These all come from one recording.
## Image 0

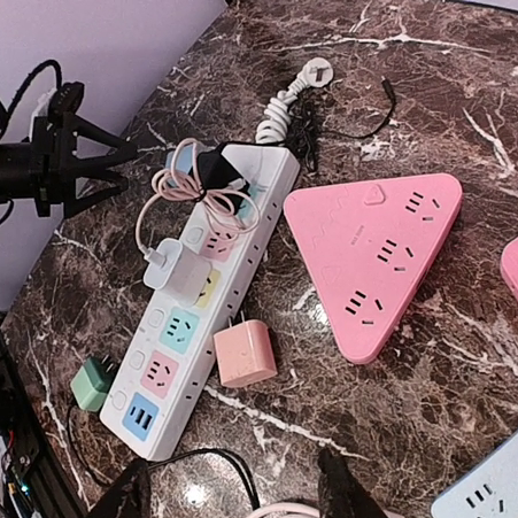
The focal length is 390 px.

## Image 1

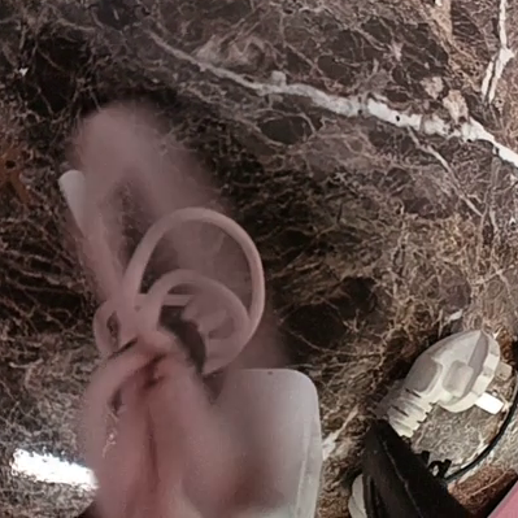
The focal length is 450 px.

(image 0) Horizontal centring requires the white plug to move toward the right.
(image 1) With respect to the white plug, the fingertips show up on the left side of the frame.
